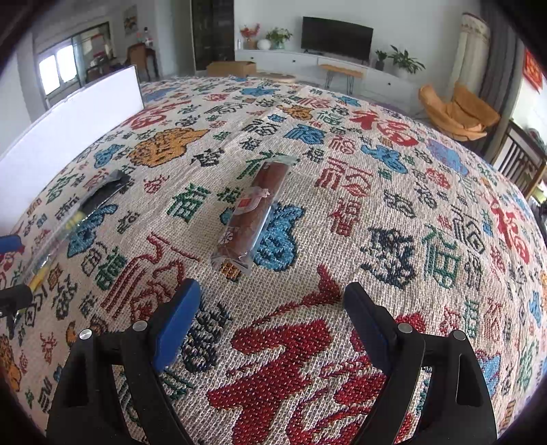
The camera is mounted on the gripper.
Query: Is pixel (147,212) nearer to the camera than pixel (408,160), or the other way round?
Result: pixel (147,212)
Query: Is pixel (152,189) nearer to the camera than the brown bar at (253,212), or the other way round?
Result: brown bar at (253,212)
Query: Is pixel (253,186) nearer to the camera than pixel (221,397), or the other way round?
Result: pixel (221,397)
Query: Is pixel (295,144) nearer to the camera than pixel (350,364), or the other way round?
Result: pixel (350,364)
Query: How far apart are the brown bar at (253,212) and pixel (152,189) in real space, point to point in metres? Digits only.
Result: 0.107
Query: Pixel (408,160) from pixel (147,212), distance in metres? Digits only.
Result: 0.288
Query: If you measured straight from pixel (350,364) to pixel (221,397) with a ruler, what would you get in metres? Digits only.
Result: 0.069
